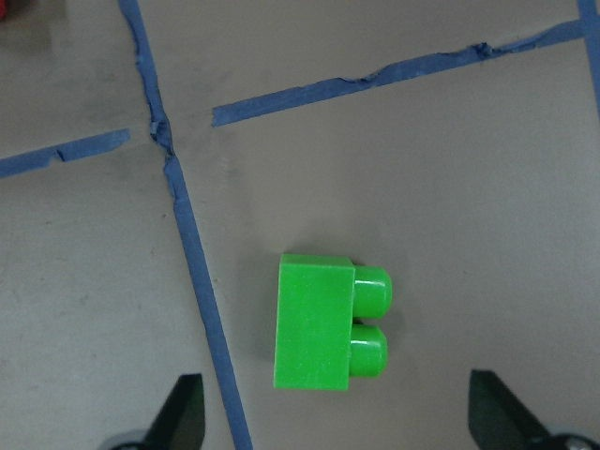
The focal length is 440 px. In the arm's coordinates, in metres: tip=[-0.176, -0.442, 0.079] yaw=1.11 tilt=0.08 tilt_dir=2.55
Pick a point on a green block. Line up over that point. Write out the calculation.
Green block: pixel (323, 349)
Where the gripper would land: (325, 338)
Offset right in the image ~ -0.001 m
Offset up in the image ~ -0.006 m
Image right, in the arm's axes = (cos(yaw), sin(yaw)) = (cos(1.11), sin(1.11)) = (0.445, 0.896)
Image up, in the arm's axes = (-sin(yaw), cos(yaw)) = (-0.896, 0.445)
Move = offset right * image right + offset up * image up = -0.001 * (0.445, 0.896) + (-0.006) * (-0.896, 0.445) = (0.005, -0.004) m
Target = tip + move = (-0.176, -0.442) + (0.005, -0.004) = (-0.171, -0.446) m
Distance to move = sqrt(0.005**2 + (-0.004)**2) = 0.006 m
Lined up before moving (within 0.02 m)? 0.006 < 0.02, so yes
